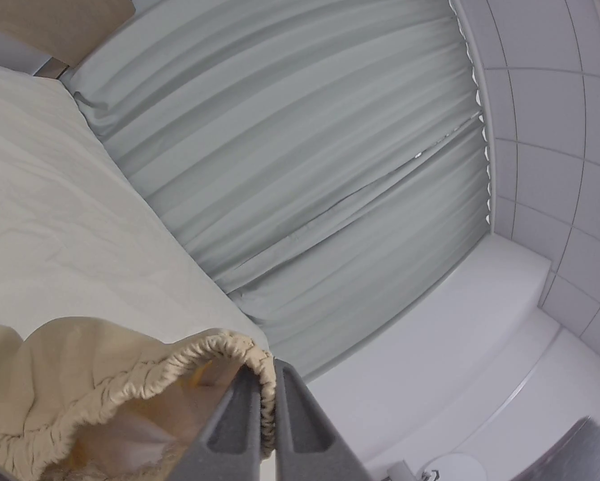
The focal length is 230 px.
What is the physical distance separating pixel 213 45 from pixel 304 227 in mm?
1074

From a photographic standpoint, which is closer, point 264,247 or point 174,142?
point 174,142

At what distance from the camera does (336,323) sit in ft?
5.95

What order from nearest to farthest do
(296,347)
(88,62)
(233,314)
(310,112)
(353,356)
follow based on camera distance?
(88,62)
(310,112)
(233,314)
(296,347)
(353,356)

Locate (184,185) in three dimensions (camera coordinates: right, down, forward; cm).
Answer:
(-57.6, -27.9, 106.2)

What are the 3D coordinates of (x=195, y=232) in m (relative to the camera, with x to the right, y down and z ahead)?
(-0.563, -0.044, 1.171)

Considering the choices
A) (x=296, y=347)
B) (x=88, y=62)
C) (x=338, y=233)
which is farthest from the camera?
(x=296, y=347)

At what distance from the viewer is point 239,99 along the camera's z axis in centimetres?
97.4

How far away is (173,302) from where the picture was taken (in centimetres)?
72.1

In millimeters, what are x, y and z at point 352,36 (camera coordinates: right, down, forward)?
(332, -1118, 1037)

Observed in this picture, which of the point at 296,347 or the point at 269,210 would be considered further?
the point at 296,347

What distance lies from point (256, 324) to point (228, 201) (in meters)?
0.89

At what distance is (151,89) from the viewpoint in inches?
31.90

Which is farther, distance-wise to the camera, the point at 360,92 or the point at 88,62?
the point at 360,92

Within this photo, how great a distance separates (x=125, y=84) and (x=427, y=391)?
278.1 centimetres

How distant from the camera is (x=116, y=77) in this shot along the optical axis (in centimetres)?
69.1

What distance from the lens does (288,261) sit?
1.50 m

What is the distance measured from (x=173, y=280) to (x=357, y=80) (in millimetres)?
1385

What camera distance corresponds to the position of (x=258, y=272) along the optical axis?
1366 millimetres

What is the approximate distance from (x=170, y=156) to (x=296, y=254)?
0.90 meters

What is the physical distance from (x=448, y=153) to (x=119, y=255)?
2.11 m

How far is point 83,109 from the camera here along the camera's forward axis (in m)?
0.68

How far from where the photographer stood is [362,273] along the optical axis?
170.3 cm
